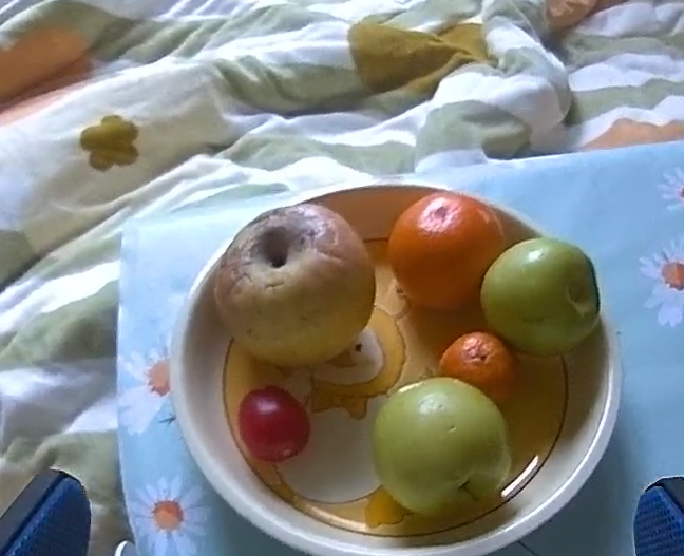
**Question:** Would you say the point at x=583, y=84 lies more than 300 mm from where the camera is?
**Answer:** yes

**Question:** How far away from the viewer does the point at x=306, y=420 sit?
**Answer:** Its depth is about 274 mm.

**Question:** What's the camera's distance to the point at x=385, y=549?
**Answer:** Its depth is about 231 mm.

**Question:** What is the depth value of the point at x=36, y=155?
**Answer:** I'd estimate 641 mm.

